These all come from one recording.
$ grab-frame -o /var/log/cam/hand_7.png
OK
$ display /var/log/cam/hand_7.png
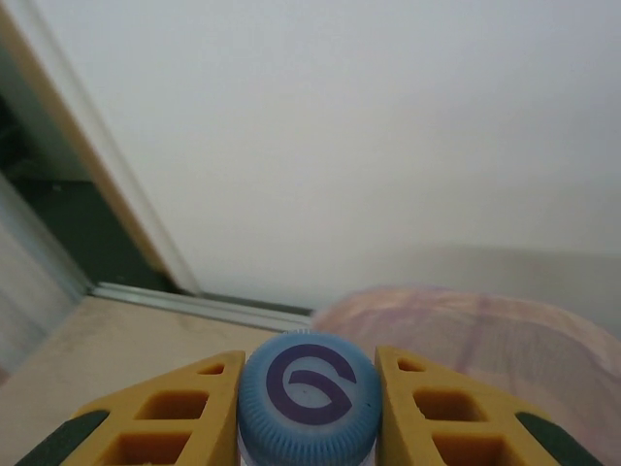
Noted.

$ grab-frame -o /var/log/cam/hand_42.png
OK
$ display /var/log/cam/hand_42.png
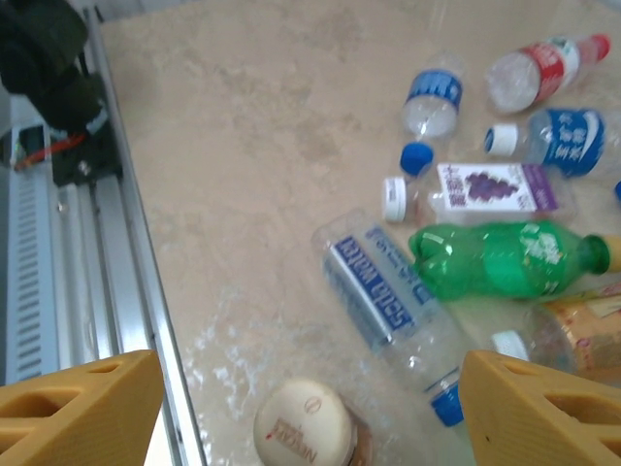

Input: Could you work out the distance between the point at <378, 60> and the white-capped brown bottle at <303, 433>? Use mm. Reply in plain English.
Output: Straight-line distance, the point at <378, 60> to the white-capped brown bottle at <303, 433>: 498 mm.
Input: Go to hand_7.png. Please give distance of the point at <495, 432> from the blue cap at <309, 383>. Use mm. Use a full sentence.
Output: The 3D distance between the point at <495, 432> and the blue cap at <309, 383> comes to 37 mm.
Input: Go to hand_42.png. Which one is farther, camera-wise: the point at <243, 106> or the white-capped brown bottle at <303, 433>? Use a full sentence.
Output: Of the point at <243, 106> and the white-capped brown bottle at <303, 433>, the more distant from the viewpoint is the point at <243, 106>.
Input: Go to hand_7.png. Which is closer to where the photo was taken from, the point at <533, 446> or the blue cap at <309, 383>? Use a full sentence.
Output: Between the point at <533, 446> and the blue cap at <309, 383>, the one that comes first in depth is the point at <533, 446>.
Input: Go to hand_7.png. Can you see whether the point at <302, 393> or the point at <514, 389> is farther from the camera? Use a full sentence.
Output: Between the point at <302, 393> and the point at <514, 389>, the more distant from the lens is the point at <514, 389>.
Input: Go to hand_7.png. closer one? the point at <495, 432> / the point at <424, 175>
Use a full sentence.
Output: Of the point at <424, 175> and the point at <495, 432>, the one nearer the lens is the point at <495, 432>.
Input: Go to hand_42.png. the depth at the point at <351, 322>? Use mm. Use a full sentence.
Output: The estimated depth of the point at <351, 322> from the camera is 312 mm.
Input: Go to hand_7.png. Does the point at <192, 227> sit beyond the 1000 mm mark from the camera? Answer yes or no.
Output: No
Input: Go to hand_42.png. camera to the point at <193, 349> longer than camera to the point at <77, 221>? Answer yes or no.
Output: No
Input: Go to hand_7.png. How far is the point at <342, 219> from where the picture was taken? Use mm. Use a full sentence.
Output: Along the camera's viewing axis, the point at <342, 219> is 622 mm out.
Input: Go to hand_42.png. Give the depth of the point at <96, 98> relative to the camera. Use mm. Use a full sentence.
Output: The distance from the camera to the point at <96, 98> is 442 mm.
